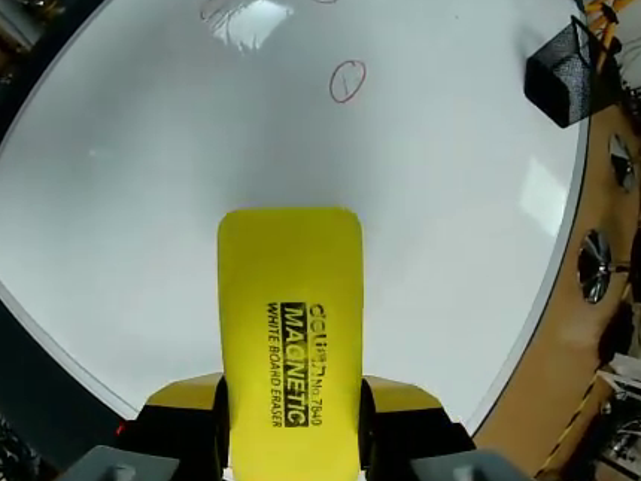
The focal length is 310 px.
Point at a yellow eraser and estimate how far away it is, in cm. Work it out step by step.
Location: (291, 262)
Opposite edges: (222, 349), (361, 349)
Size in the image = 361 − 222 = 139 px
Real size ≈ 4.3 cm
Depth = focal length × real size ÷ size in the image = 310 × 4.3 ÷ 139 = 9.6 cm
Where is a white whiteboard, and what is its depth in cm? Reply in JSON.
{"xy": [324, 49], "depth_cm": 24.1}
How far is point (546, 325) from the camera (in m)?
0.239
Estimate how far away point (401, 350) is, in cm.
23.0
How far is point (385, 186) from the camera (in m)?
0.236
